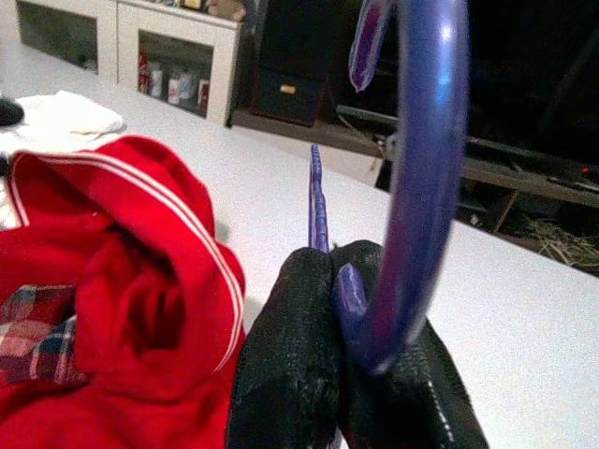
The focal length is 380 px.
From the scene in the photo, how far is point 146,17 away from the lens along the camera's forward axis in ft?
3.881

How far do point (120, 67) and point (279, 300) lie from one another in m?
1.426

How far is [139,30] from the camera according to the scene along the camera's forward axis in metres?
1.209

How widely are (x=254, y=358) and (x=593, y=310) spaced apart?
20.35 inches

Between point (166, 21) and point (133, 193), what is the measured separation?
1.170 metres

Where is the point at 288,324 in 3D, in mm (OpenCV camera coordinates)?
(-2, 17, 62)

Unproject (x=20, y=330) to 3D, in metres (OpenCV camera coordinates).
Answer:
(-0.150, 0.060, 0.202)

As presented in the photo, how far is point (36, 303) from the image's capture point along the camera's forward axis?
0.211 m

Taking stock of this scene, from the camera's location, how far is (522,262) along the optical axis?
505mm

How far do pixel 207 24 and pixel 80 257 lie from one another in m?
1.162

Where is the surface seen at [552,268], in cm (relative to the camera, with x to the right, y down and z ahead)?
(34.5, 6.9, 50.8)

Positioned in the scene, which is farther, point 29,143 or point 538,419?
point 29,143

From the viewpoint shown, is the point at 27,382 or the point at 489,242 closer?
the point at 27,382

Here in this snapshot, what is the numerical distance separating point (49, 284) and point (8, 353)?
0.127 ft

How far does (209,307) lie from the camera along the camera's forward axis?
0.208m

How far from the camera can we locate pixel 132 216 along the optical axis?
0.220 meters

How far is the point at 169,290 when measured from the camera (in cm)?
21.5

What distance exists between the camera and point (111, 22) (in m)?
1.193

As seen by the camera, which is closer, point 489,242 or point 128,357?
point 128,357

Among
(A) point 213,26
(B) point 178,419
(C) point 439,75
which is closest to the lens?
(C) point 439,75

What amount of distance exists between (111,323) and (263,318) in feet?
0.528

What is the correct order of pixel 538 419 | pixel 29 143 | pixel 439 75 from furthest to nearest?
1. pixel 29 143
2. pixel 538 419
3. pixel 439 75

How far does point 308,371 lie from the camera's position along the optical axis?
0.056 meters
